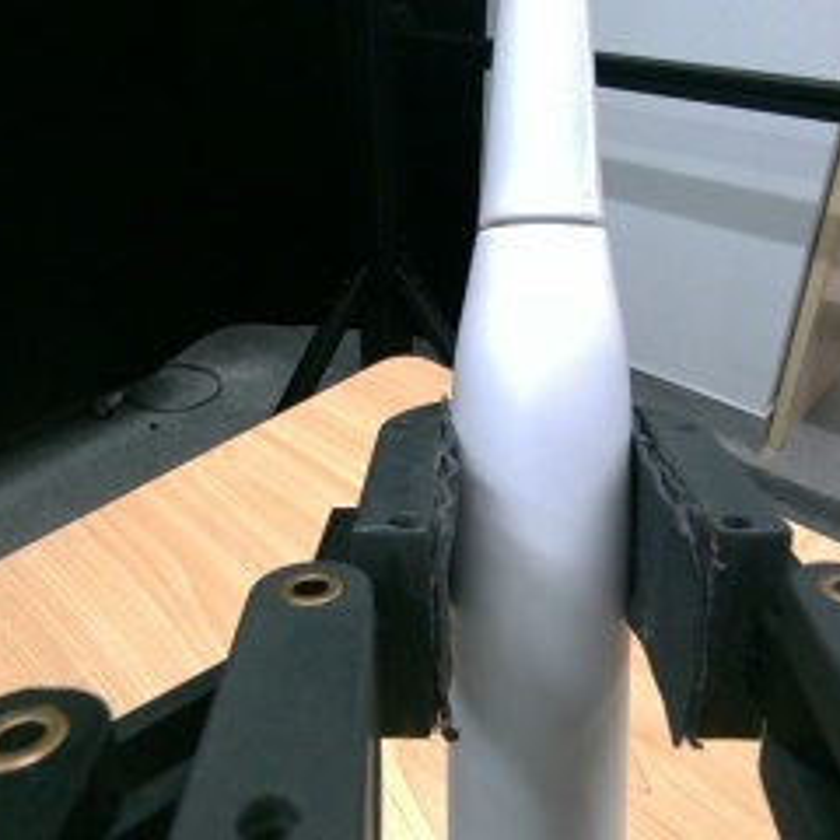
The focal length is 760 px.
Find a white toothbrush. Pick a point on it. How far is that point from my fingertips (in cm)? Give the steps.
Where the fingertips would meet: pixel (534, 478), depth ≈ 11.2 cm
White toothbrush: pixel (537, 526), depth ≈ 9.2 cm
Ahead = object depth - fingertip depth = 9.2 - 11.2 = -2.0 cm
Right of the fingertips ≈ -0.1 cm
Down from the fingertips ≈ 0.4 cm
Total distance = sqrt(ahead^2 + right^2 + down^2) = sqrt((-2.0)^2 + (-0.1)^2 + 0.4^2) = 2.0 cm
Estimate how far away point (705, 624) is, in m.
0.075
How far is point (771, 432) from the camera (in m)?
1.421
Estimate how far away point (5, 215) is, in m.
1.264
